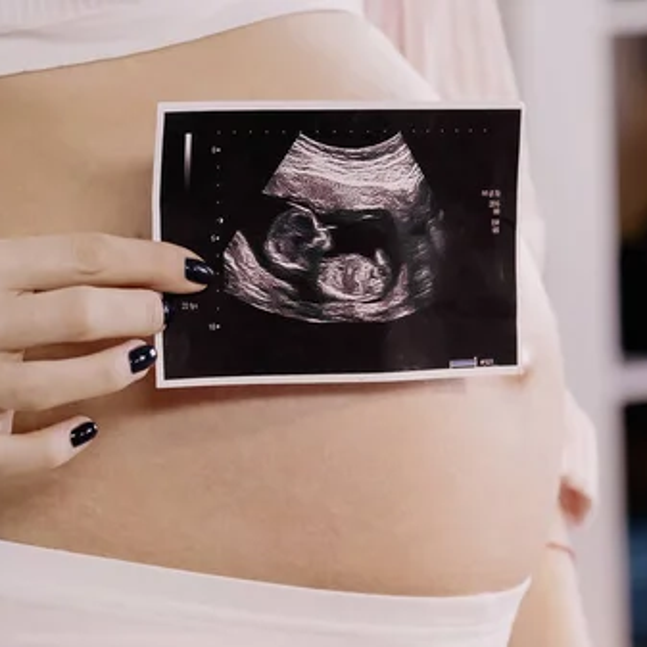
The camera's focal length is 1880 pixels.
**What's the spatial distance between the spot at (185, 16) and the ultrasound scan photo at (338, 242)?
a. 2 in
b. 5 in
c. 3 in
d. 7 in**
b. 5 in

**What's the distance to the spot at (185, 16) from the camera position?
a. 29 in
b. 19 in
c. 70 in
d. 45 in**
a. 29 in

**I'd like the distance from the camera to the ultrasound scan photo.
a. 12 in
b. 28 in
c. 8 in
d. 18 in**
b. 28 in

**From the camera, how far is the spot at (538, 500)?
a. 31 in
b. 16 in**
a. 31 in

